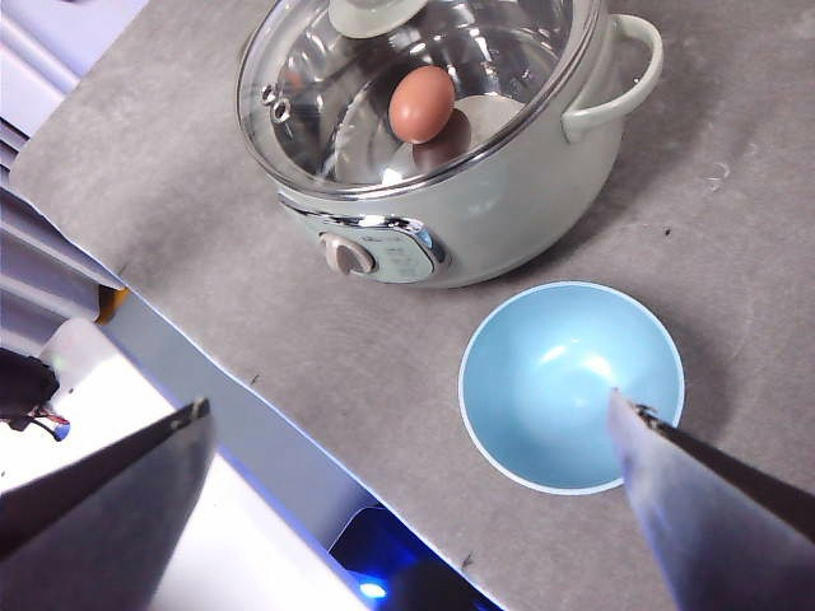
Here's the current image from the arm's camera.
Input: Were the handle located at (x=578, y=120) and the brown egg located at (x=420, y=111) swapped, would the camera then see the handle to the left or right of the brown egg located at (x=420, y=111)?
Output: left
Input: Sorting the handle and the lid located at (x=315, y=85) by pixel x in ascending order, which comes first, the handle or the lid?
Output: the lid
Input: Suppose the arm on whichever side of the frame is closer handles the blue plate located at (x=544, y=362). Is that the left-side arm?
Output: no
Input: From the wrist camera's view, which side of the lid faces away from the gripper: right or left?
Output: left
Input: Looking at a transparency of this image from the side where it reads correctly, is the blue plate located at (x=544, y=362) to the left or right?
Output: right
